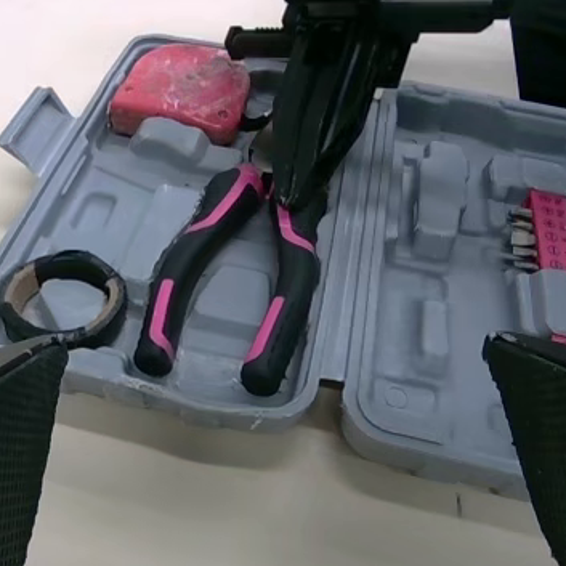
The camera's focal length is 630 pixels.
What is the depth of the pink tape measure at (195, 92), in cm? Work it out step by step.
True span ≈ 5.9 cm
Endpoints: (118, 85), (248, 98)
Span in pixels = sqrt((248 - 118)^2 + (98 - 85)^2) = 131 px
Depth = focal length * true span / span in pixels = 630 * 5.9 / 131 = 28.4 cm
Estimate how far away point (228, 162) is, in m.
0.268
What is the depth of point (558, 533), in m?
0.082
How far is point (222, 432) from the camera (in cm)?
20.1
